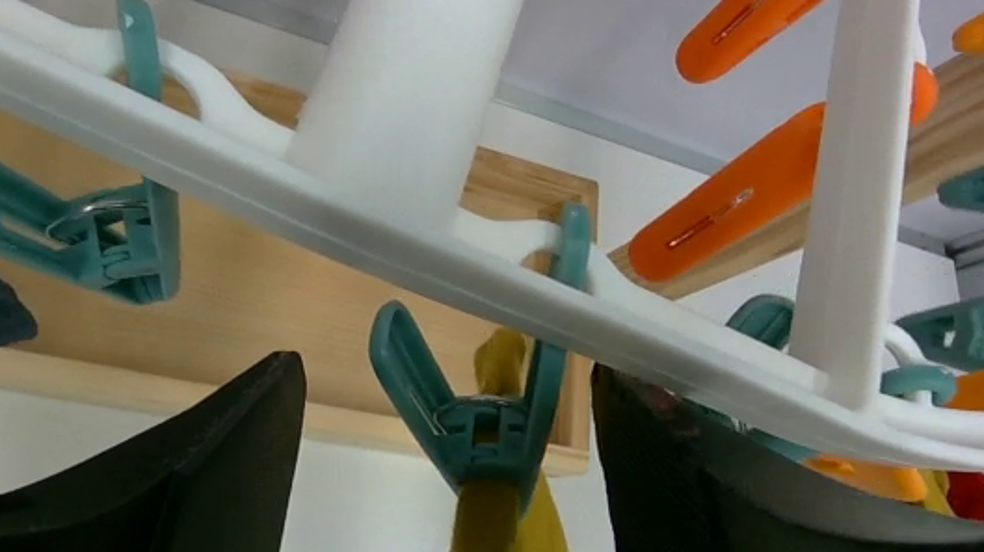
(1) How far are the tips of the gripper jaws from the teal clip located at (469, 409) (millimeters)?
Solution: 21 mm
